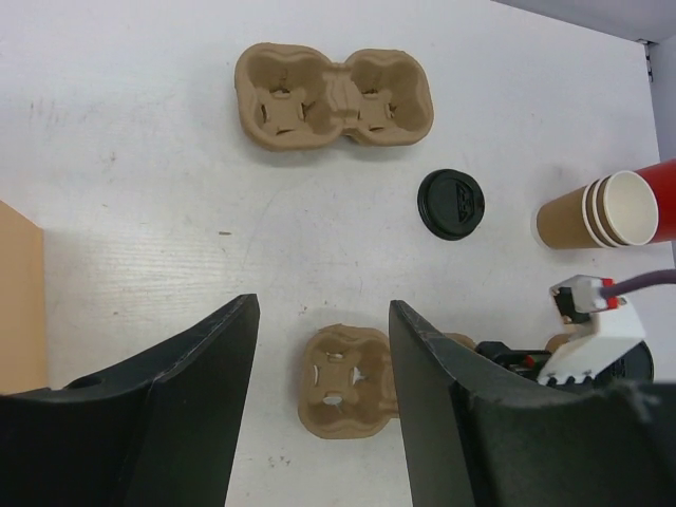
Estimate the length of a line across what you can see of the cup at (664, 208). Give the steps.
Actual size ≈ 9.9 cm
Opposite edges: (655, 165), (672, 240)
Size in pixels = sqrt((672 - 655)^2 + (240 - 165)^2) = 77 px
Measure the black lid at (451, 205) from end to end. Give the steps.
Actual size ≈ 8.7 cm
Opposite edges: (451, 169), (451, 240)
Size in pixels = 240 - 169 = 71 px
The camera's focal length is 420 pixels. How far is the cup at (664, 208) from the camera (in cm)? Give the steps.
Depth = focal length * actual size / size in pixels = 420 * 9.9 / 77 = 54.0 cm
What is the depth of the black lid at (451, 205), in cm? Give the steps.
Depth = focal length * actual size / size in pixels = 420 * 8.7 / 71 = 51.5 cm
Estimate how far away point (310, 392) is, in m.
0.397
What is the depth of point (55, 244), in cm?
36.4
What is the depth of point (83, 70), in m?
0.390
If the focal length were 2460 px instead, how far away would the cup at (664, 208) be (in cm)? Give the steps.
Depth = focal length * actual size / size in pixels = 2460 * 9.9 / 77 = 316.3 cm
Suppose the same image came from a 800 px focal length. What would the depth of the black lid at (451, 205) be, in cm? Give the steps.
Depth = focal length * actual size / size in pixels = 800 * 8.7 / 71 = 98.0 cm
